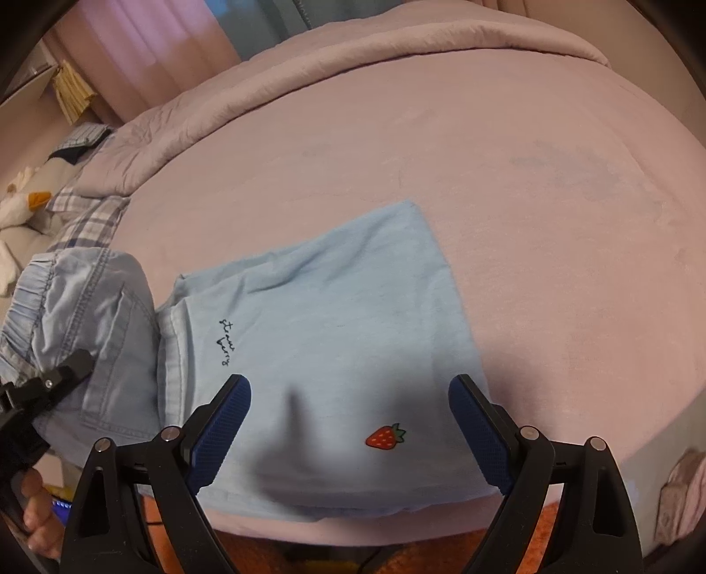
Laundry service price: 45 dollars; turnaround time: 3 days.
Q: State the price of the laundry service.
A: The laundry service costs 45 dollars.
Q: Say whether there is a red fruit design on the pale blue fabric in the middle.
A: Yes, there is.
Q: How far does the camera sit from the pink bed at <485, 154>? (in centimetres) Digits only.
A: 20.1
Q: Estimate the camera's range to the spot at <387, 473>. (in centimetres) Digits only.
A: 11.9
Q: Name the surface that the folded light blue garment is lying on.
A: A bed with pink bedding
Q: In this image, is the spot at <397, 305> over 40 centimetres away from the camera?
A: Nope
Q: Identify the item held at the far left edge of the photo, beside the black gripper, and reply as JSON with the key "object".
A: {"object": "light blue denim garment"}
